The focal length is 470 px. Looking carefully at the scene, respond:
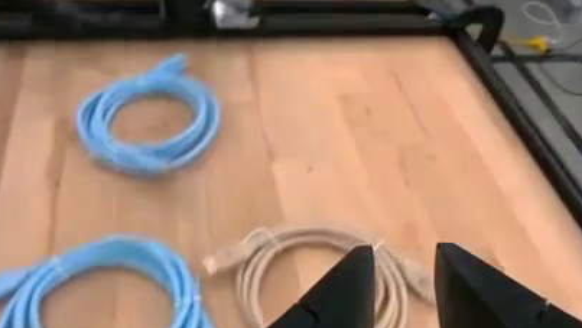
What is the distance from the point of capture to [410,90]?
578 mm

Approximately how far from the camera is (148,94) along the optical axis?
1.736ft

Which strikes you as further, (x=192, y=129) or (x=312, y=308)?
(x=192, y=129)

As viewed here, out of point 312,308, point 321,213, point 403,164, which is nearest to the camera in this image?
point 312,308

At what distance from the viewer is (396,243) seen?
42.2 cm

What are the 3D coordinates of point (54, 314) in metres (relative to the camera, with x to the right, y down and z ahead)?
(-0.171, 0.111, 0.363)

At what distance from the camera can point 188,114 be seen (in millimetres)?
516

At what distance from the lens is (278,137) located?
0.503m

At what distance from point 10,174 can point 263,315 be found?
10.26 inches

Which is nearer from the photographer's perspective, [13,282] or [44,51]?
[13,282]

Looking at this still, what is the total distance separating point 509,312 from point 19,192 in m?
0.453

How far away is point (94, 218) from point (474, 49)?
513 mm

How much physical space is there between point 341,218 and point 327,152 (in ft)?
0.281

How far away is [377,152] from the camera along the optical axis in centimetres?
49.9

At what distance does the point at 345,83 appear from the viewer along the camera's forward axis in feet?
1.888

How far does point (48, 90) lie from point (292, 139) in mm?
257

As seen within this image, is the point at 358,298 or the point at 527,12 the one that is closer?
the point at 358,298

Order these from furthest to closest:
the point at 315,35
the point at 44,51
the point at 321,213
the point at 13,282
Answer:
1. the point at 315,35
2. the point at 44,51
3. the point at 321,213
4. the point at 13,282

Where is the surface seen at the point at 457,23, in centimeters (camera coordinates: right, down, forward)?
(24.1, -20.4, 65.5)

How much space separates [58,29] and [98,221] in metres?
0.267

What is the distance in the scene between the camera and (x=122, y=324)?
0.359 metres

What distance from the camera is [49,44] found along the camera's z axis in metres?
0.576

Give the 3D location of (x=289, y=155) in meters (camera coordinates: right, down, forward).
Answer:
(0.000, -0.009, 0.488)
